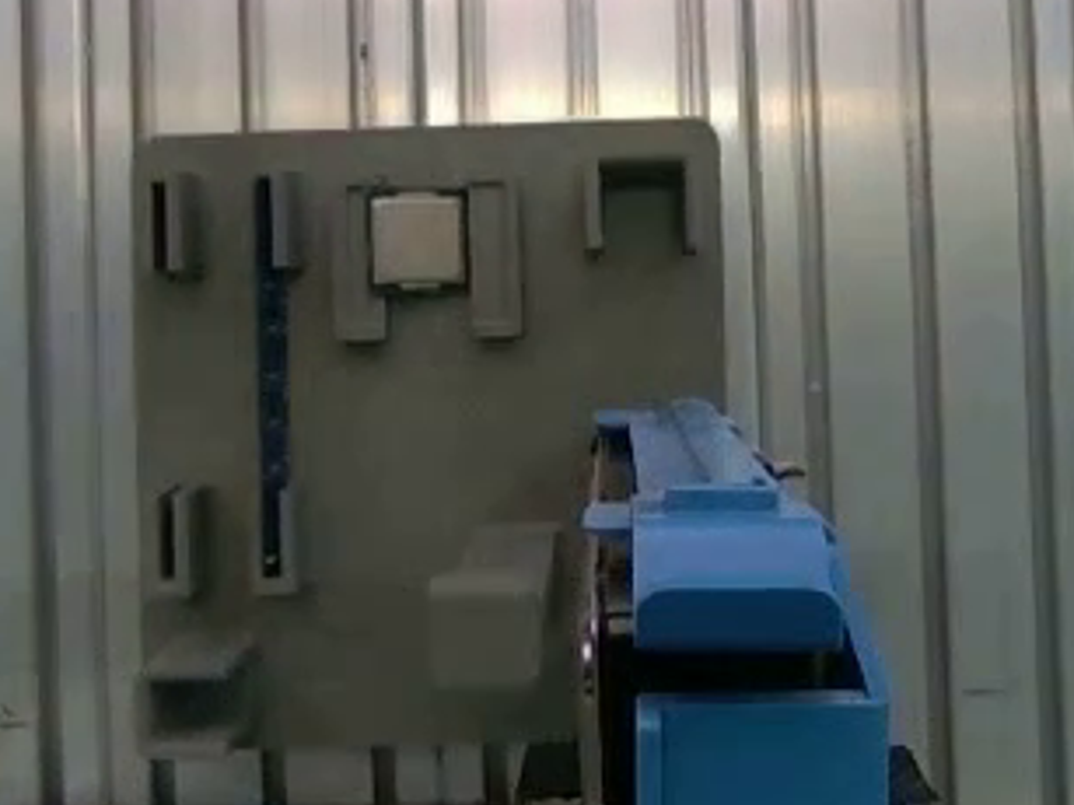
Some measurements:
Does the disk appear somewhere other than right of the photo's centre?
Answer: no
If a scanner swept across the photo starting from its right edge, which would it reach first, the disk or the small square silver chip at (x=421, y=236)?
Answer: the disk
